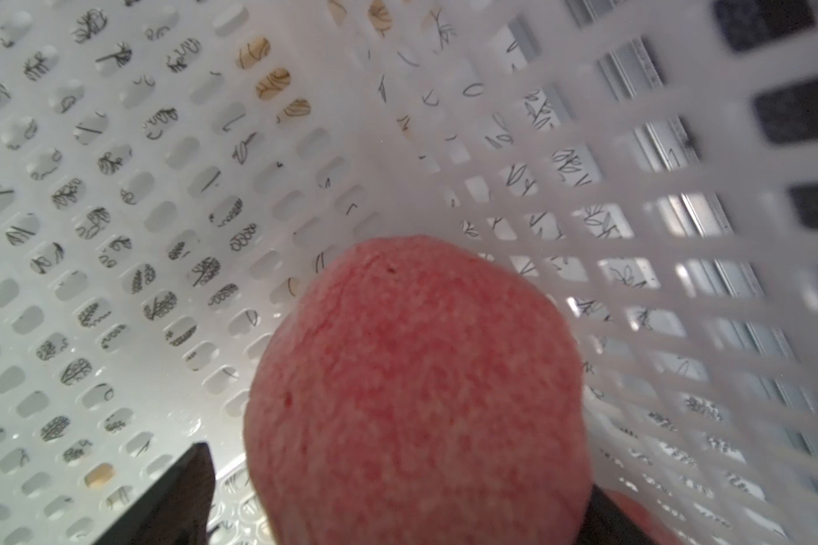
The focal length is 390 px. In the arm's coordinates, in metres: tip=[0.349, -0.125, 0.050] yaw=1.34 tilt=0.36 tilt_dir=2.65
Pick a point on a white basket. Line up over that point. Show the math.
White basket: at (49, 134)
Going straight down, the gripper lands at: (359, 393)
Error right in the image ≈ -0.088 m
Error up in the image ≈ 0.076 m
Image right, in the arm's axes = (cos(yaw), sin(yaw)) = (cos(1.34), sin(1.34)) = (0.229, 0.973)
Image up, in the arm's axes = (-sin(yaw), cos(yaw)) = (-0.973, 0.229)
Move = error right * image right + error up * image up = -0.088 * (0.229, 0.973) + 0.076 * (-0.973, 0.229) = (-0.094, -0.068) m
Target = tip + move = (0.349, -0.125) + (-0.094, -0.068) = (0.255, -0.193) m
Length of the move = sqrt((-0.094)^2 + (-0.068)^2) = 0.116 m
Lined up already (within 0.02 m)? 0.116 >= 0.02, so no
